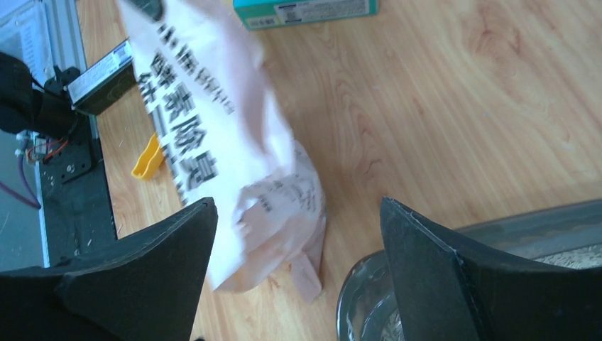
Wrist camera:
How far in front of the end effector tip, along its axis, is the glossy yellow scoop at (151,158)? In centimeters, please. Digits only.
20.0
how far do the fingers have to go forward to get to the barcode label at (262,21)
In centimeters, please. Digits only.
34.9
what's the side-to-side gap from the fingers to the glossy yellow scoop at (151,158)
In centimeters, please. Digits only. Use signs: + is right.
-19.9
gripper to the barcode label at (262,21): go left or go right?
left
